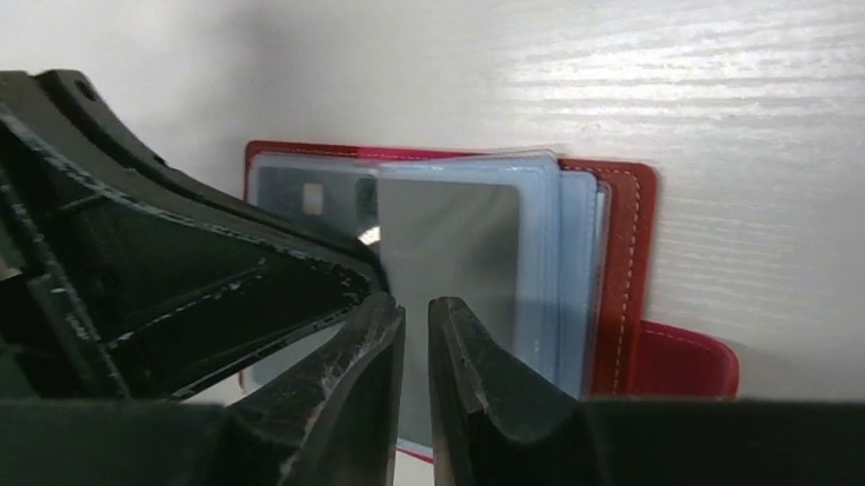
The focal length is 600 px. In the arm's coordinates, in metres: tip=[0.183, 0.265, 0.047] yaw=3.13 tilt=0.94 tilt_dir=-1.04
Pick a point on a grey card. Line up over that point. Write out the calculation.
Grey card: at (444, 251)
Going straight down, the gripper lands at: (494, 283)
Gap right in the image ≈ -0.012 m
Gap up in the image ≈ 0.010 m
Image right, in the arm's axes = (cos(yaw), sin(yaw)) = (cos(3.13), sin(3.13)) = (-1.000, 0.012)
Image up, in the arm's axes = (-sin(yaw), cos(yaw)) = (-0.012, -1.000)
Move = gap right × image right + gap up × image up = -0.012 × (-1.000, 0.012) + 0.010 × (-0.012, -1.000) = (0.012, -0.010) m
New position = tip + move = (0.183, 0.265) + (0.012, -0.010) = (0.195, 0.255) m
Length of the move = √(0.012² + (-0.010)²) = 0.016 m
Lined up before the move (within 0.02 m)? 0.016 < 0.02, so yes
